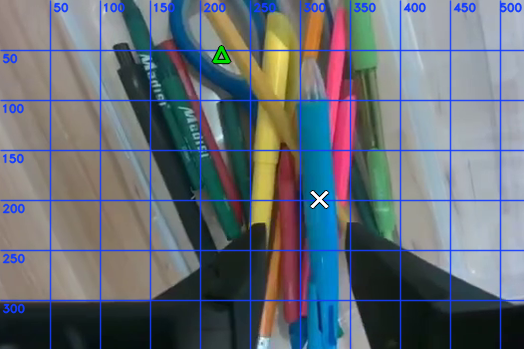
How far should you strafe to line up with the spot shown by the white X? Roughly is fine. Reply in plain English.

The sideways correction needed to align the end effector with the spot shown by the white X is 8 mm right.

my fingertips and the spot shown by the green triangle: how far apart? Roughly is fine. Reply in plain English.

From the fingertips, the distance to the spot shown by the green triangle comes to 95 mm.

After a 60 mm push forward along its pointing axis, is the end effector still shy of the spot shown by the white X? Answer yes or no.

No

